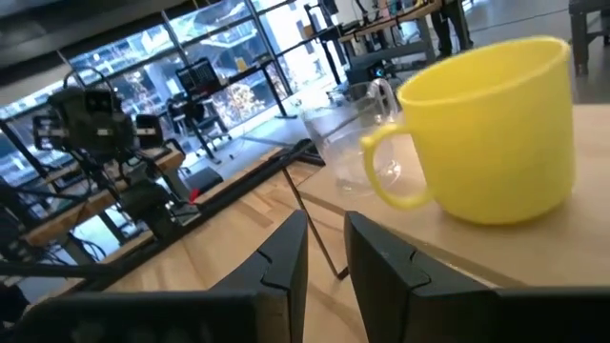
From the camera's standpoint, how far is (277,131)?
4.40 meters

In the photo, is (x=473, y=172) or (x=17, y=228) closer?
(x=473, y=172)

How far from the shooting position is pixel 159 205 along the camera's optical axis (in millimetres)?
700

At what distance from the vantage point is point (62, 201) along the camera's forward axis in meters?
1.73

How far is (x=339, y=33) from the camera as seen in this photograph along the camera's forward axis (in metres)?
4.07

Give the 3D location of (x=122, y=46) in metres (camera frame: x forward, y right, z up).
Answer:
(4.016, -2.385, 1.638)

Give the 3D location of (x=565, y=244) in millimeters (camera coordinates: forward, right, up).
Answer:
(162, 138, -39)

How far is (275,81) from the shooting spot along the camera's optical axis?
187.28 inches

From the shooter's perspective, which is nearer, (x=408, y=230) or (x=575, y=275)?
(x=575, y=275)

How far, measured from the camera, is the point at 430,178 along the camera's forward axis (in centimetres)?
19.5

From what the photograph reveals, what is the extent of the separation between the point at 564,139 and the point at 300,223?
153 millimetres

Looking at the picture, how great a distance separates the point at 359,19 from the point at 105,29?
3209 millimetres

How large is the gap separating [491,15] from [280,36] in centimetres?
300.7

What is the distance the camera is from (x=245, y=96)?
4666 millimetres

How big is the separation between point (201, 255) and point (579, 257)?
23.18 inches

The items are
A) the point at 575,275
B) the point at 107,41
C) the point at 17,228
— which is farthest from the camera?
the point at 107,41

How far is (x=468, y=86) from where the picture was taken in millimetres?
203

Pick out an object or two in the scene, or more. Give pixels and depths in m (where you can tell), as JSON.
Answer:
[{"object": "clear cup", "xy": [348, 143]}, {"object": "yellow mug", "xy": [496, 134], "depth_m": 0.151}]
